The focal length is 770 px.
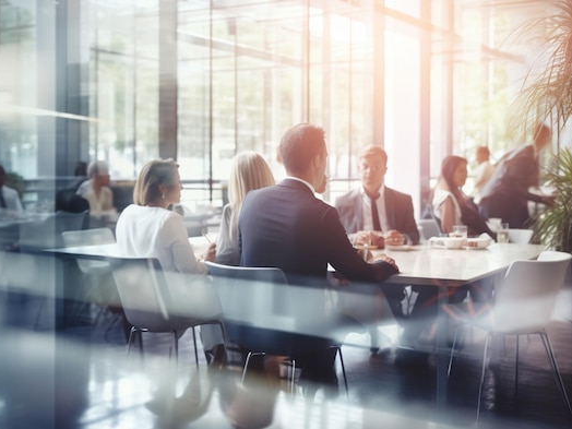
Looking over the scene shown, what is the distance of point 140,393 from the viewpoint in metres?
4.27

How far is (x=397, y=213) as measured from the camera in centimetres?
518

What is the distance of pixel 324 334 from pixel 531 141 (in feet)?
11.4

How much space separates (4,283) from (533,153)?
4557mm

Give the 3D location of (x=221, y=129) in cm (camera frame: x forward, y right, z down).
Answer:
(1011, -86, -112)

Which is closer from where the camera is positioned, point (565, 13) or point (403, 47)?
point (565, 13)

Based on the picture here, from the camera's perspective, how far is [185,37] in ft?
30.5

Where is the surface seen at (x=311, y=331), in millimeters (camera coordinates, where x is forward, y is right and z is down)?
(3303, 110, 501)

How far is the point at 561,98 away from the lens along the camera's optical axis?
155 inches

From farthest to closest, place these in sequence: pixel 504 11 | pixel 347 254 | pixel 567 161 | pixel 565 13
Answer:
pixel 504 11 > pixel 567 161 > pixel 565 13 > pixel 347 254

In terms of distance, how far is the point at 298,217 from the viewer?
319cm

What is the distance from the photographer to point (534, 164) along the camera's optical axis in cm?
692

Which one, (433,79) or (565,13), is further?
(433,79)

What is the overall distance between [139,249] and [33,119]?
4.10 metres

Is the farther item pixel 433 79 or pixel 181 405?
pixel 433 79

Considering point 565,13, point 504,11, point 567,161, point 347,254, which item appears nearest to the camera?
point 347,254

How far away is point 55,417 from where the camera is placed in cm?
374

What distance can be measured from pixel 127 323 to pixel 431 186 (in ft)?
18.9

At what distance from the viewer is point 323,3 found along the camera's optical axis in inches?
324

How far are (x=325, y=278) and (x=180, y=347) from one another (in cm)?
242

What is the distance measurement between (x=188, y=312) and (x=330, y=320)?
0.83m

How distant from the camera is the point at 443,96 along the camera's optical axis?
10.0 meters

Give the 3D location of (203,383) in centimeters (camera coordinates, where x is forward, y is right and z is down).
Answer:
(447, -48, 99)
